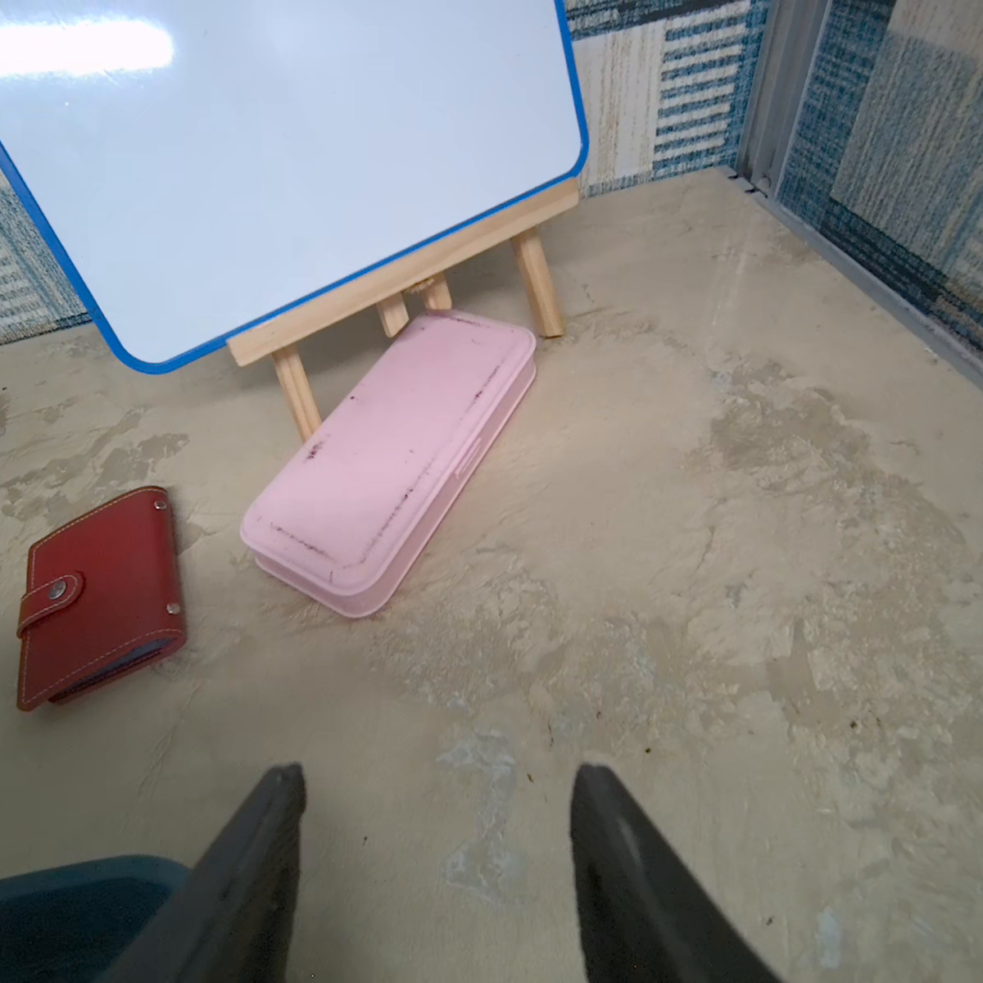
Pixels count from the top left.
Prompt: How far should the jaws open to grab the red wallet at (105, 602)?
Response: In reality, the red wallet at (105, 602) is 0.086 meters wide.

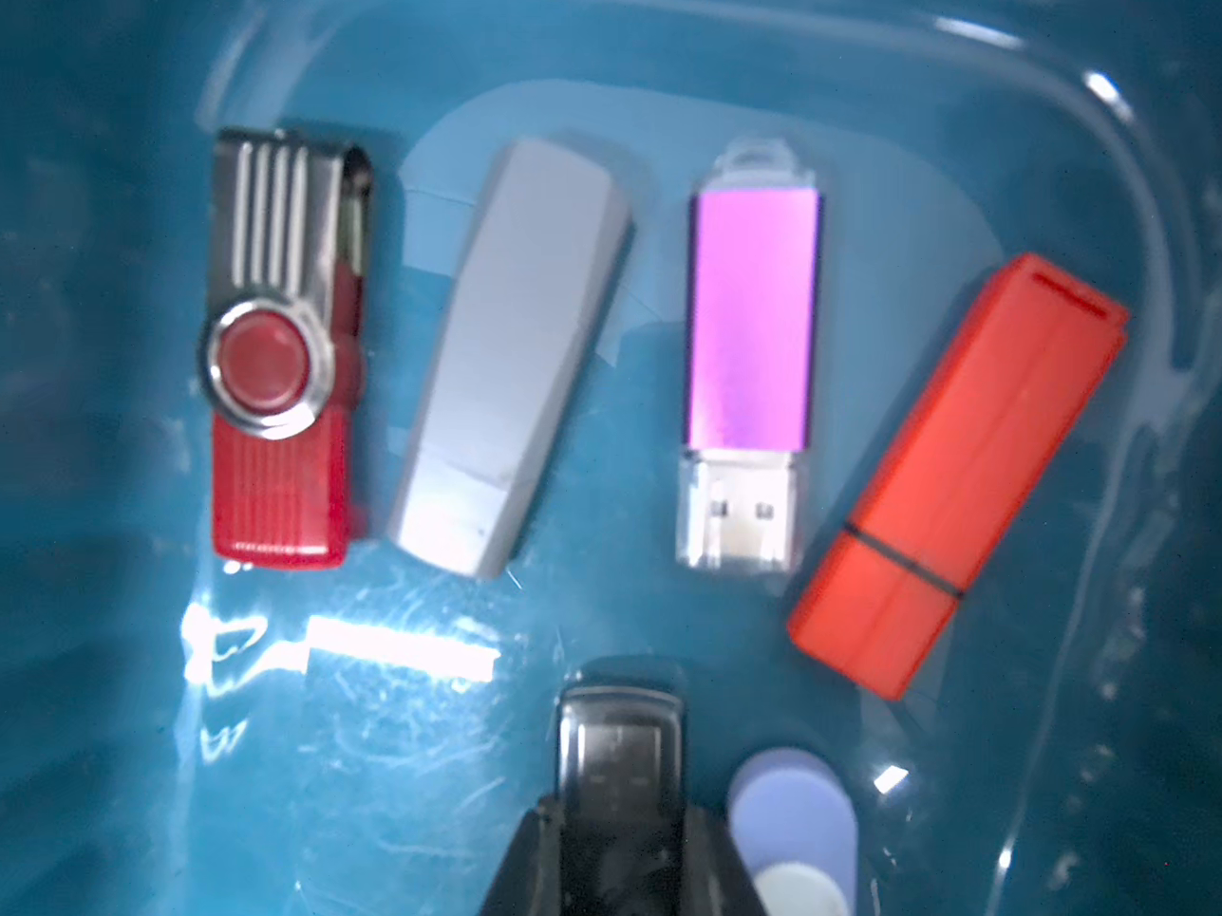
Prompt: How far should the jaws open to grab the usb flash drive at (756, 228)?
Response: In reality, the usb flash drive at (756, 228) is 0.016 meters wide.

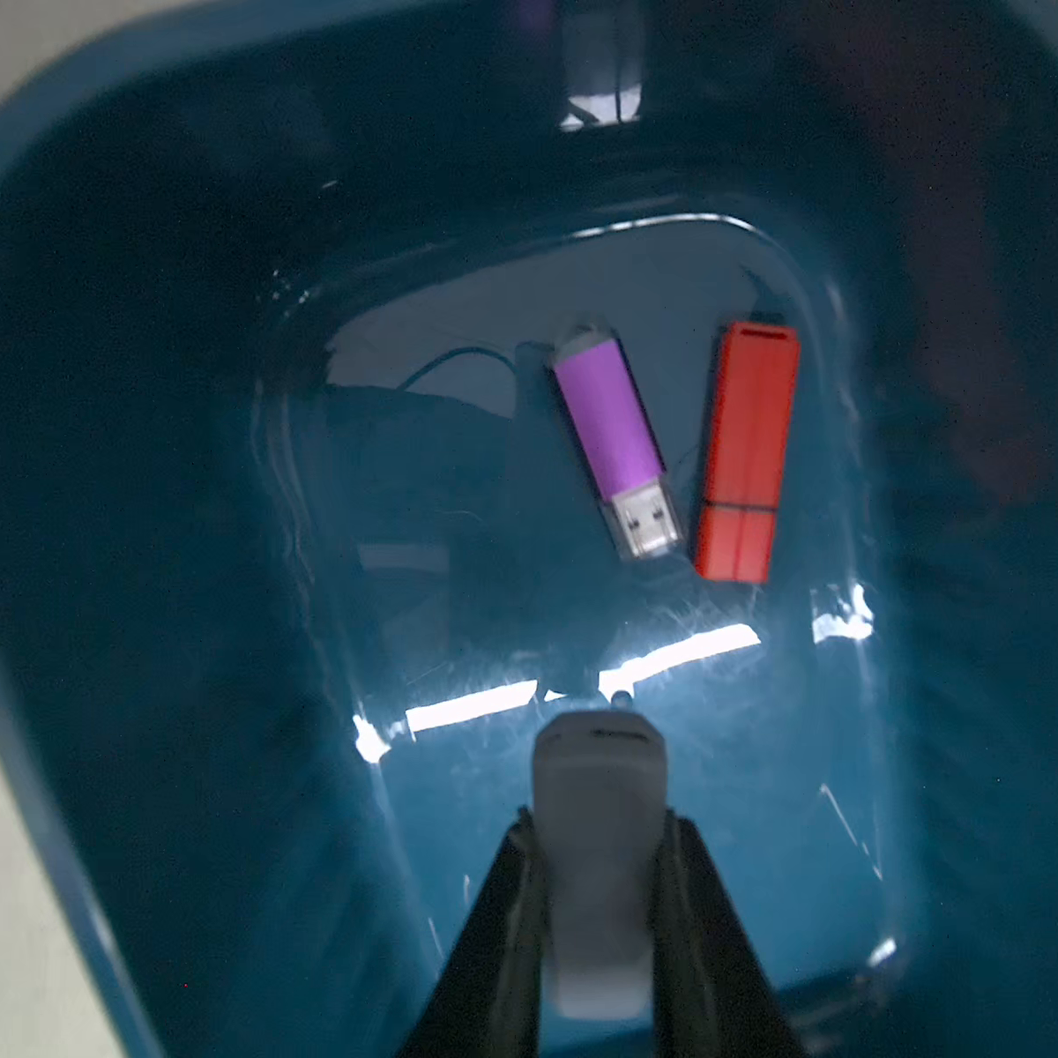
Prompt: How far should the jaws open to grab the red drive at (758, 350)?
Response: In reality, the red drive at (758, 350) is 0.017 meters wide.

